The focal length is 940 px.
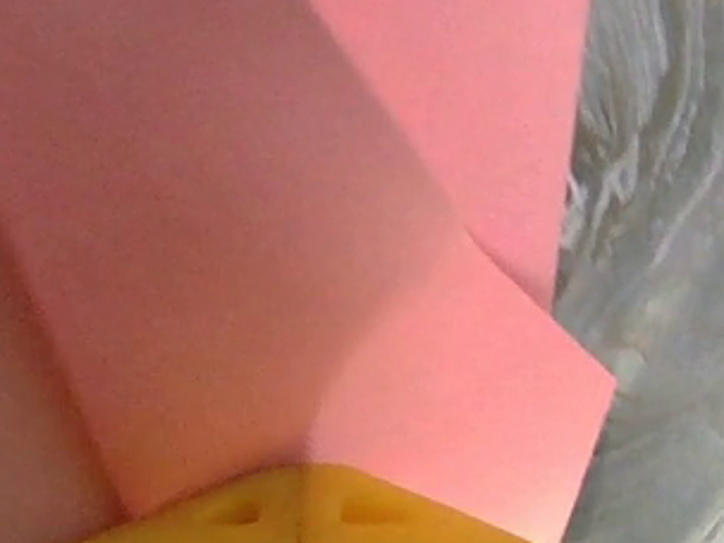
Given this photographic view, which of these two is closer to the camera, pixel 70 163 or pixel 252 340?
pixel 70 163

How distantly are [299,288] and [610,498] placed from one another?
9.6 centimetres

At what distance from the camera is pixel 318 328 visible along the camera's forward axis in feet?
0.290

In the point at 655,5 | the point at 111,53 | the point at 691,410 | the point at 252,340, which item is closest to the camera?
the point at 111,53

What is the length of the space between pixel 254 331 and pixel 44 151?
0.028m

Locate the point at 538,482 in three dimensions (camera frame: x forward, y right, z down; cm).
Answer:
(13.6, 2.4, 2.9)

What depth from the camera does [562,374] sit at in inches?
5.10

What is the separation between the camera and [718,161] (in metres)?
0.141

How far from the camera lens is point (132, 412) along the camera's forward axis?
0.248 ft

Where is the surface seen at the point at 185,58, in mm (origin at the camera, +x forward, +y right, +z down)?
(66, -13, -15)

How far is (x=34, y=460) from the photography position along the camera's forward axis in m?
0.070

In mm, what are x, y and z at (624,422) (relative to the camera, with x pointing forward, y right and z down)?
(153, 40, 23)

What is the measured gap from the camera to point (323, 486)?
0.086 metres

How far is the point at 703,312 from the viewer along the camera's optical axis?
16.1 centimetres

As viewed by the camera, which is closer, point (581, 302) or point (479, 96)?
point (479, 96)

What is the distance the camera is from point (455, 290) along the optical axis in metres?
0.103

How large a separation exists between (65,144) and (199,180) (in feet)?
0.041

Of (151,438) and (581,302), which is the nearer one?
(151,438)

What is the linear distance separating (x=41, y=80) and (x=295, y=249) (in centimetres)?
3.0

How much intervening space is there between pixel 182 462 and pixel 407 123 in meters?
0.036

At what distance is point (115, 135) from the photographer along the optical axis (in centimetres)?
6.4

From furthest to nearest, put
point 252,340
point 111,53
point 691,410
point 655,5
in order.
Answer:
point 691,410 > point 655,5 > point 252,340 > point 111,53

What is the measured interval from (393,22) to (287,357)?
3.1 cm
